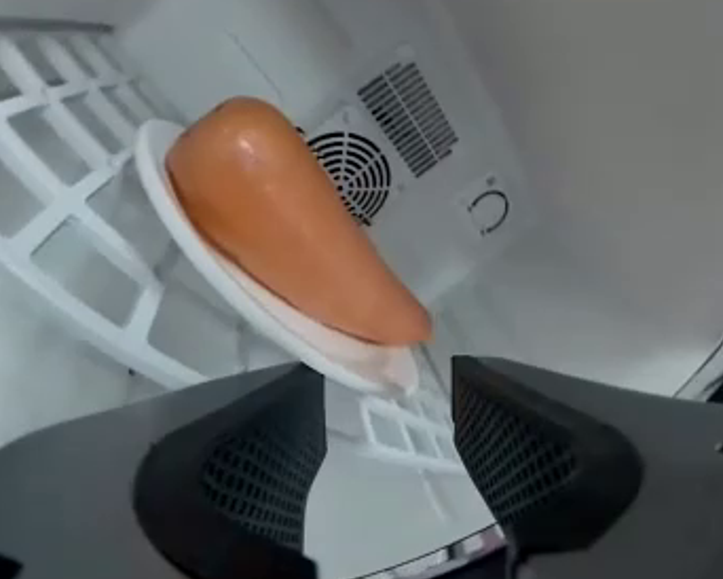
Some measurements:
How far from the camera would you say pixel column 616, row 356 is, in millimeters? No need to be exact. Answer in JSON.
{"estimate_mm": 187}
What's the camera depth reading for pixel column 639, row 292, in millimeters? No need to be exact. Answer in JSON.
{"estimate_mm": 182}
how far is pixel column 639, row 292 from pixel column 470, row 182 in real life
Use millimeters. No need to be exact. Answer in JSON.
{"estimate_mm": 150}
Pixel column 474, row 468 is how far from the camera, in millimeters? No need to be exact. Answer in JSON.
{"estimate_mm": 99}
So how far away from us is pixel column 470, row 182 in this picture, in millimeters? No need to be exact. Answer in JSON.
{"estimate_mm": 219}
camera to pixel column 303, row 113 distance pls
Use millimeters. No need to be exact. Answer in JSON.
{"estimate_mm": 159}
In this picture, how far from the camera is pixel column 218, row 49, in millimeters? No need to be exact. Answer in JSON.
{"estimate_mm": 128}
